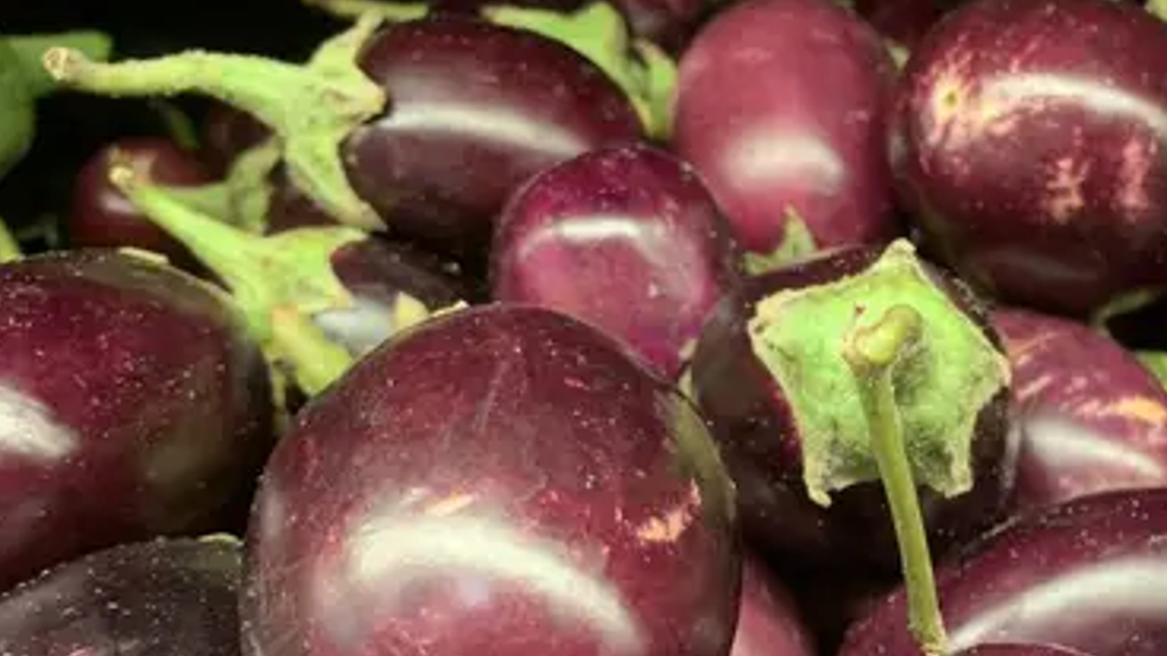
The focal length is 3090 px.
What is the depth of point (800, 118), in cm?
51.8
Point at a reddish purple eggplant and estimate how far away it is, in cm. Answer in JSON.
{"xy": [404, 118], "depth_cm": 49.6}
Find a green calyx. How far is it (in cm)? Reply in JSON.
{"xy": [267, 99], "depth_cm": 48.9}
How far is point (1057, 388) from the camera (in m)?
0.47
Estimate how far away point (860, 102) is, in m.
0.53
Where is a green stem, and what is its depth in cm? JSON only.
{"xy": [895, 464], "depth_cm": 36.9}
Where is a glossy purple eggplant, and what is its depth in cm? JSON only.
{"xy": [493, 572], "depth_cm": 34.9}
